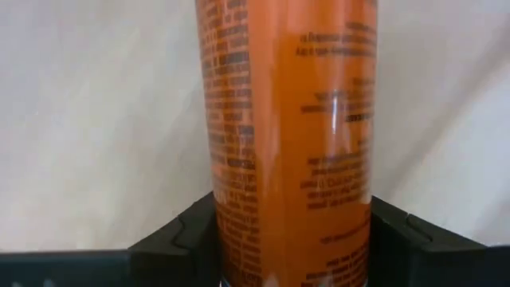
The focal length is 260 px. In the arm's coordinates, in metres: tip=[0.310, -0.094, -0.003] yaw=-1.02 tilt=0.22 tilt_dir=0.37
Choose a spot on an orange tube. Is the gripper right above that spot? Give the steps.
Orange tube: at (291, 143)
Going straight down, the gripper lands at: (280, 191)
Gap right in the picture ≈ -0.004 m
Gap up in the picture ≈ 0.026 m
Picture right, in the arm's axes = (cos(yaw), sin(yaw)) = (cos(-1.02), sin(-1.02)) = (0.523, -0.852)
Picture up, in the arm's axes = (-sin(yaw), cos(yaw)) = (0.852, 0.523)
Move = gap right × picture right + gap up × picture up = -0.004 × (0.523, -0.852) + 0.026 × (0.852, 0.523) = (0.020, 0.017) m
Target = tip + move = (0.310, -0.094) + (0.020, 0.017) = (0.330, -0.077) m
Distance to move = √(0.020² + 0.017²) = 0.026 m
Lined up (within 0.02 m)? 0.026 ≥ 0.02, so no
